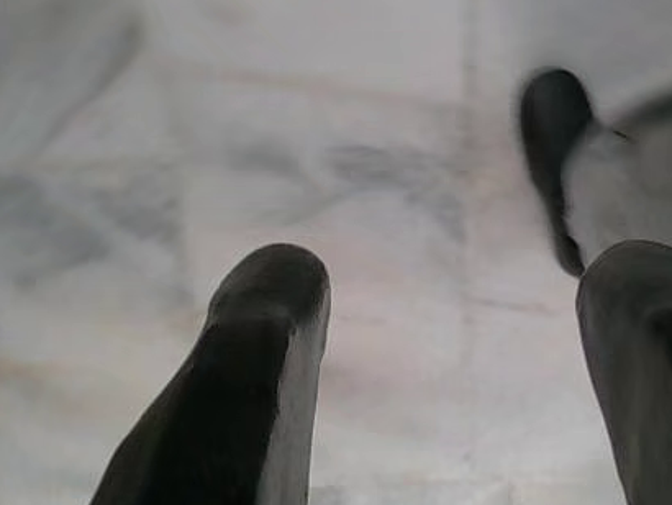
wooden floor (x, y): not in frame
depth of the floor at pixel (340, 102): 59.2 cm
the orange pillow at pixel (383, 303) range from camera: not visible
